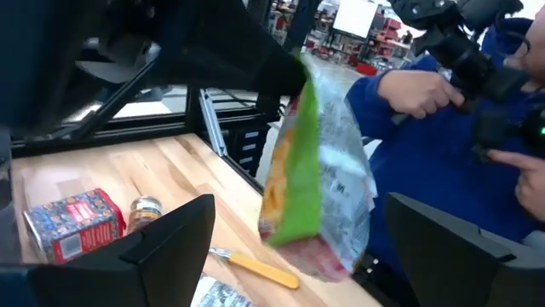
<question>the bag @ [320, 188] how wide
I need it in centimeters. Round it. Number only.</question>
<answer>5</answer>
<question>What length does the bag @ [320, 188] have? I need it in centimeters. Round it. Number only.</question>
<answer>8</answer>
